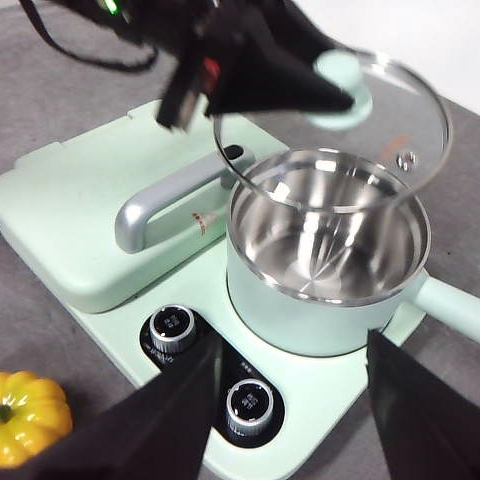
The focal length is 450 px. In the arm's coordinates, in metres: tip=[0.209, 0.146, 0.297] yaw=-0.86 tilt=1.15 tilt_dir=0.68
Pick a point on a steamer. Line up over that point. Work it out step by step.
Steamer: pixel (315, 264)
Spot straight below the gripper: below the picture
Gap right in the picture ≈ 0.031 m
Gap up in the picture ≈ 0.182 m
Picture right, in the arm's axes = (cos(yaw), sin(yaw)) = (cos(-0.86), sin(-0.86)) = (0.652, -0.758)
Picture up, in the arm's axes = (-sin(yaw), cos(yaw)) = (0.758, 0.652)
Move = gap right · picture right + gap up · picture up = 0.031 · (0.652, -0.758) + 0.182 · (0.758, 0.652) = (0.158, 0.095) m
Target = tip + move = (0.209, 0.146) + (0.158, 0.095) = (0.367, 0.241) m
Distance to move = √(0.158² + 0.095²) = 0.184 m
Lined up already (within 0.02 m)? 0.184 ≥ 0.02, so no
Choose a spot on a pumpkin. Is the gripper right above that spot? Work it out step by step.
Pumpkin: pixel (14, 416)
Spot straight below the gripper: below the picture
Gap right in the picture ≈ -0.176 m
Gap up in the picture ≈ 0.064 m
Picture right, in the arm's axes = (cos(yaw), sin(yaw)) = (cos(-0.86), sin(-0.86)) = (0.652, -0.758)
Picture up, in the arm's axes = (-sin(yaw), cos(yaw)) = (0.758, 0.652)
Move = gap right · picture right + gap up · picture up = -0.176 · (0.652, -0.758) + 0.064 · (0.758, 0.652) = (-0.066, 0.175) m
Target = tip + move = (0.209, 0.146) + (-0.066, 0.175) = (0.143, 0.321) m
Distance to move = √((-0.066)² + 0.175²) = 0.187 m
Lined up (within 0.02 m)? 0.187 ≥ 0.02, so no
